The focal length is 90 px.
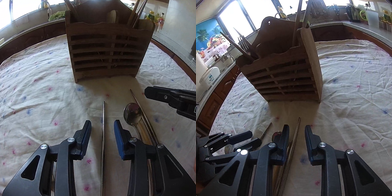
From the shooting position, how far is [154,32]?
46.9 centimetres

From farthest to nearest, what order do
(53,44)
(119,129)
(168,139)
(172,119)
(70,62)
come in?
(53,44)
(70,62)
(172,119)
(168,139)
(119,129)

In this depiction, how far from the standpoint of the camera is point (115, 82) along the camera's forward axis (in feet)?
0.615

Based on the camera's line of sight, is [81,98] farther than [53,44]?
No

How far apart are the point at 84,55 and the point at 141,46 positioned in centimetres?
10.5

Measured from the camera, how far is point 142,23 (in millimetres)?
121

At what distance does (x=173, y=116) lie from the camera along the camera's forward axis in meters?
0.145

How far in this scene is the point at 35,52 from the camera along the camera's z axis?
268 mm

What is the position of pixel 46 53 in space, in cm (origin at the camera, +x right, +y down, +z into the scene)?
(-17.7, -14.9, 25.4)

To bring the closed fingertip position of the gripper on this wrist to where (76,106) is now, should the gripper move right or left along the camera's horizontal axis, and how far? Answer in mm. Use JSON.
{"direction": "left", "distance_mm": 40}

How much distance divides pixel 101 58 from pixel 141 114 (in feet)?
0.375

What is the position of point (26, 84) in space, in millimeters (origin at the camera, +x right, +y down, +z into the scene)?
(-173, -33, 173)

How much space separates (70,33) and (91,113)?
0.124 m

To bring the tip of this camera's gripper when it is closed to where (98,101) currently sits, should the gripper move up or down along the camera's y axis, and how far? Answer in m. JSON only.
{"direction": "up", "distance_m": 0.030}

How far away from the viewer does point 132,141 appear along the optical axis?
0.070m

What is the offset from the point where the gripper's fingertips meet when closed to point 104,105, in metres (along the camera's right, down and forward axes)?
(0.006, -0.023, 0.022)

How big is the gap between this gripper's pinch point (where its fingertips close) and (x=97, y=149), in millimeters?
39

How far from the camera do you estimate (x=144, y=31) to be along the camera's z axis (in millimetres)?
112

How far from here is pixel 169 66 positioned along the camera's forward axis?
25.9 centimetres

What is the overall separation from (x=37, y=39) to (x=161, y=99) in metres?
1.179

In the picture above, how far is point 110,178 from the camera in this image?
0.087 metres

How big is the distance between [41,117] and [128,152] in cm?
14.0

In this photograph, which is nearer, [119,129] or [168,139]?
[119,129]

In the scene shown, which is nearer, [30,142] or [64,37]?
[30,142]

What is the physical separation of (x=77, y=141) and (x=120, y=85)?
0.453 feet

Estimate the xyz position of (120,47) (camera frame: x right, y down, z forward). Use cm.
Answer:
(3.6, -8.5, 13.8)

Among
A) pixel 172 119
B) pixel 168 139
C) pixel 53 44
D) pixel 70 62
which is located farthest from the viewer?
pixel 53 44
